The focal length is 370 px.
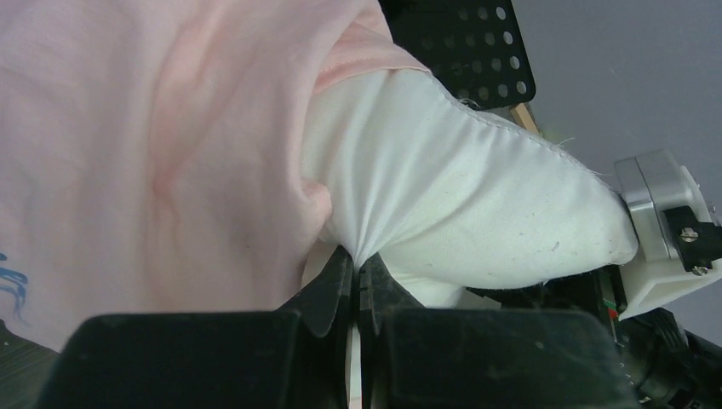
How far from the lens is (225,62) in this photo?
0.533 ft

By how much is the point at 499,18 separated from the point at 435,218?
0.597 metres

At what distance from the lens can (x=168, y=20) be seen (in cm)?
16.3

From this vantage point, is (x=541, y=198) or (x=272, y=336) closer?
(x=272, y=336)

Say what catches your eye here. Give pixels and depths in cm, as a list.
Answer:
- pink pillowcase (153, 153): 16.3 cm
- pillow (460, 204): 14.8 cm

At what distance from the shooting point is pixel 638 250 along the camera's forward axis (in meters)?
0.169

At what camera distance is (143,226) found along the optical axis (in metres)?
0.161

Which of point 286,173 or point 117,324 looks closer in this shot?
point 117,324

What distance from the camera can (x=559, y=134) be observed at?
706mm

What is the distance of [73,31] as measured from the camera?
0.540ft

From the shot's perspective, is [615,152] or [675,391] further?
[615,152]

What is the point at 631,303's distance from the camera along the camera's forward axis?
18.4 centimetres

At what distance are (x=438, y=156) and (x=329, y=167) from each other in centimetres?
4.3

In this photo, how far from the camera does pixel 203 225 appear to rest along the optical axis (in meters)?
0.155

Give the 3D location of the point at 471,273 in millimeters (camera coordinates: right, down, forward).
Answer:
(47, 28, 155)

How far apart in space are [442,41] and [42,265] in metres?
0.551

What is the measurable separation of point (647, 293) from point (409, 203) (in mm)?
138

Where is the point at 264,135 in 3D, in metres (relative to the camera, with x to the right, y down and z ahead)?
(-0.037, -0.028, 0.143)
